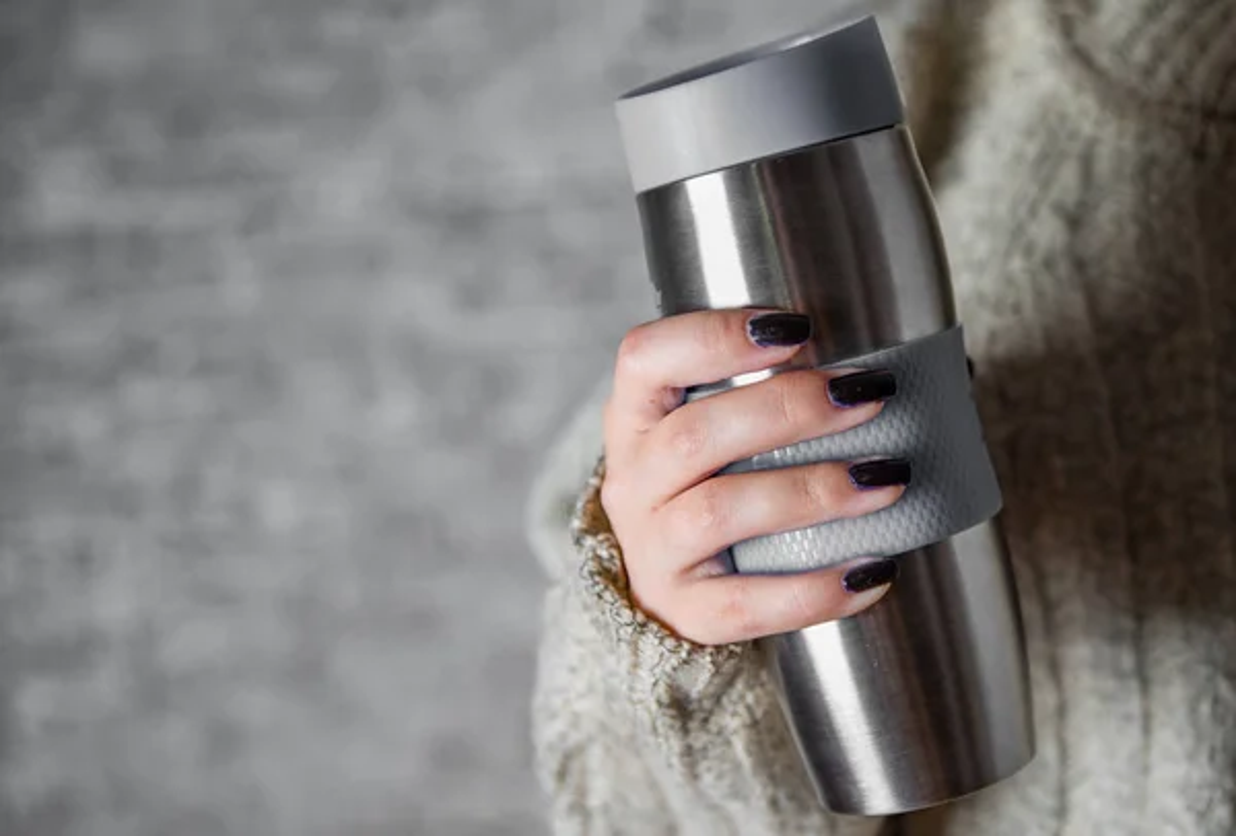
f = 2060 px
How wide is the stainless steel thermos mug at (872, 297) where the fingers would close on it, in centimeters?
That'd be about 7.1 cm.
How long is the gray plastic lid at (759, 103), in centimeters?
Around 6.9 cm long.
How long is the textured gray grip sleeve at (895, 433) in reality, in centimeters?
That's around 7.6 cm.
